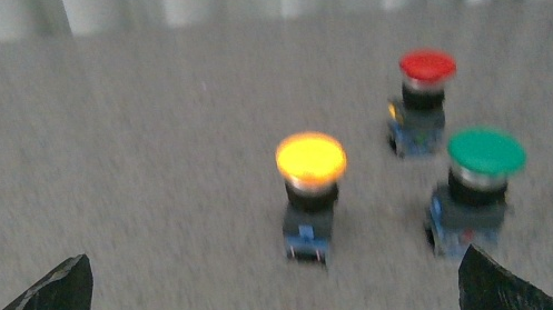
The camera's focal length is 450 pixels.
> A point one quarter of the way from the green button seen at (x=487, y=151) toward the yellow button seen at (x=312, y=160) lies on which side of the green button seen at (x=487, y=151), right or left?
Left.
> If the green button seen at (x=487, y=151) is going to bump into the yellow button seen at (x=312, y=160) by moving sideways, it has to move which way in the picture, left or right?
Left.
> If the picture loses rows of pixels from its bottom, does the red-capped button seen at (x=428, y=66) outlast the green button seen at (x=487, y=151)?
Yes.
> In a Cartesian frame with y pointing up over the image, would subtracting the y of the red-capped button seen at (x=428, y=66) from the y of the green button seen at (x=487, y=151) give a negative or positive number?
Negative.
